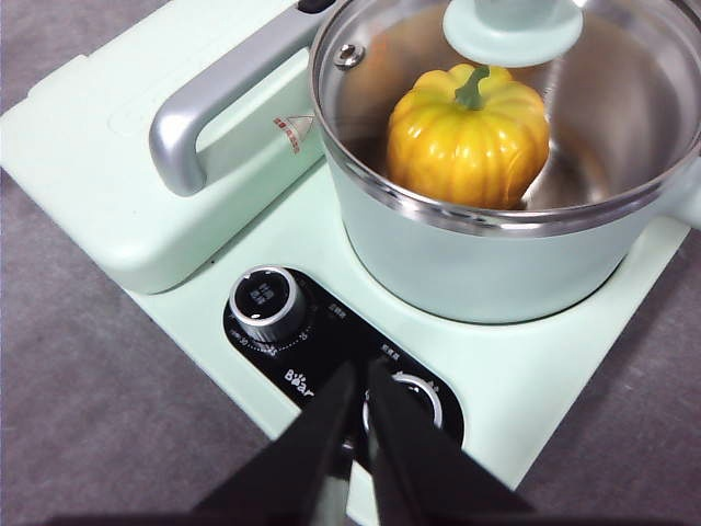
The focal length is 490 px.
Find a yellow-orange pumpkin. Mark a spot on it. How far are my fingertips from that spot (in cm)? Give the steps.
Where the fingertips would meet: pixel (363, 379), depth ≈ 12.3 cm
Yellow-orange pumpkin: pixel (469, 136), depth ≈ 22.4 cm
Ahead = object depth - fingertip depth = 22.4 - 12.3 = 10.1 cm
Right of the fingertips ≈ 4.9 cm
Down from the fingertips ≈ -8.6 cm
Total distance = √(ahead² + right² + down²) = √(10.1² + 4.9² + (-8.6)²) = 14.1 cm
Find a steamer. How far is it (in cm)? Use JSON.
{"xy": [482, 264], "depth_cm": 18.9}
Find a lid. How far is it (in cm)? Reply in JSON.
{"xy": [372, 56], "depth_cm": 23.6}
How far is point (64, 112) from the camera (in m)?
0.295
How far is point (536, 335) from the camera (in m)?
0.232
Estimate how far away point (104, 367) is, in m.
0.309
